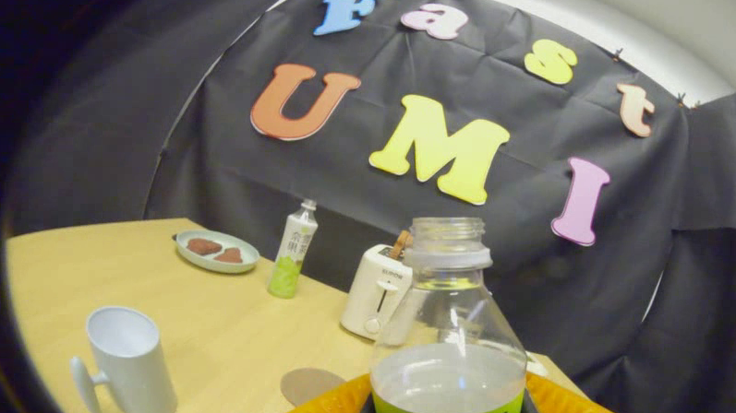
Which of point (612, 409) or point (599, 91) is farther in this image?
point (599, 91)

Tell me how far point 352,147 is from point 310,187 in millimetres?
168

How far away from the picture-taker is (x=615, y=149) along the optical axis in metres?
0.729

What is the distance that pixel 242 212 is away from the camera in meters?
0.822

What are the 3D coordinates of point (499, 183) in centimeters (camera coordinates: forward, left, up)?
(77.0, -35.7, 8.1)

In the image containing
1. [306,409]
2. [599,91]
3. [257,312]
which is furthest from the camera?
[599,91]

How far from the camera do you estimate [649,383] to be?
0.412 m

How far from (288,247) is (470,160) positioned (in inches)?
21.58

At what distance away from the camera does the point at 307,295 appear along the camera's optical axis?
2.037ft

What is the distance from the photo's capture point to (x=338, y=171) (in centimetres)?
81.5

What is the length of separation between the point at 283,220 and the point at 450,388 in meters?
0.774

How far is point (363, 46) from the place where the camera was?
0.889 m

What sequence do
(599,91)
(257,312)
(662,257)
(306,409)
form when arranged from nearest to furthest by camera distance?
1. (306,409)
2. (257,312)
3. (662,257)
4. (599,91)

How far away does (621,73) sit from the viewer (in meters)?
0.779

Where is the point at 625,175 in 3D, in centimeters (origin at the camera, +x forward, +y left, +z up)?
(69.6, -80.7, 16.2)

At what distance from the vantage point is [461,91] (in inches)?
32.95

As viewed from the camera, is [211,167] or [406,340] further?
[211,167]

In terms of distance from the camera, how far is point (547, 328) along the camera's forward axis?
2.231 feet

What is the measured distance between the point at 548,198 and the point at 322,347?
2.368 ft

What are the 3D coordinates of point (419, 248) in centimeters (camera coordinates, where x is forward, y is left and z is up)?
(11.2, -2.0, -1.8)

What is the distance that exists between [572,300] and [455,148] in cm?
62.2

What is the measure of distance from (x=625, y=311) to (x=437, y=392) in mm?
989
